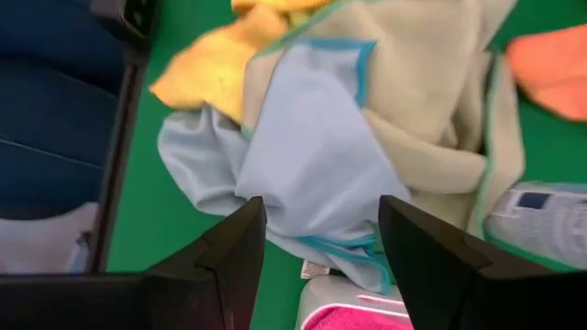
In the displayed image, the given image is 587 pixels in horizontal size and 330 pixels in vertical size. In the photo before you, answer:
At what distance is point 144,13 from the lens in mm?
254

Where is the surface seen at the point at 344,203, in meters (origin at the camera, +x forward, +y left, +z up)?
(0.191, -0.033, -0.024)

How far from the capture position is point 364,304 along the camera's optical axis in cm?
20.7

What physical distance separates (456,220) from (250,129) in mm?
198

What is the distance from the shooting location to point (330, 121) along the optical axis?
191mm

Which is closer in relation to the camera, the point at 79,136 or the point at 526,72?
the point at 526,72

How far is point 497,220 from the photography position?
0.256 meters

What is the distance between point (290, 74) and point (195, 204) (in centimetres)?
13.3

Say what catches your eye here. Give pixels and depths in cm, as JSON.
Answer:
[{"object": "pale green towel", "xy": [431, 92], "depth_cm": 19.9}]

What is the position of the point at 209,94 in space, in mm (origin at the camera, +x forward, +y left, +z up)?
(250, 70, 59)

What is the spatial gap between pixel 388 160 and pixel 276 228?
9.0cm

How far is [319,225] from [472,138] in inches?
6.54

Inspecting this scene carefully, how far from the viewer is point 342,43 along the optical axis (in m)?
0.204

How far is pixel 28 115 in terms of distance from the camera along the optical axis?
340mm

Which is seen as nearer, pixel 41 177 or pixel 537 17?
pixel 537 17

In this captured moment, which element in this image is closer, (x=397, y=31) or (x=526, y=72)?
(x=397, y=31)

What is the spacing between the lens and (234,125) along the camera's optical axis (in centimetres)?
24.9

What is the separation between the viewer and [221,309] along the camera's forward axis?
0.061m
